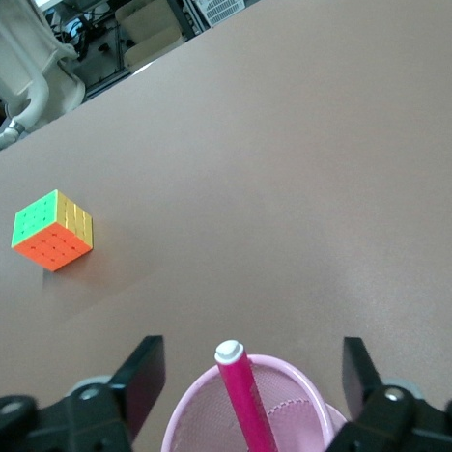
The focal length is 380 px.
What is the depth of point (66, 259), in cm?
44.8
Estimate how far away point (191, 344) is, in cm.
33.1
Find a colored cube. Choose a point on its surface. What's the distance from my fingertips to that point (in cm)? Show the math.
Where the fingertips would meet: at (253, 365), depth ≈ 16.4 cm
Colored cube: at (52, 230), depth ≈ 41.4 cm
Ahead = object depth - fingertip depth = 41.4 - 16.4 = 25.0 cm
Right of the fingertips ≈ -23.9 cm
Down from the fingertips ≈ -5.5 cm
Straight-line distance = √(ahead² + right² + down²) = √(25.0² + (-23.9)² + (-5.5)²) = 35.0 cm
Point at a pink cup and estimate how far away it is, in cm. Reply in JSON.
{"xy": [205, 419], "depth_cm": 21.5}
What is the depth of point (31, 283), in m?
0.458
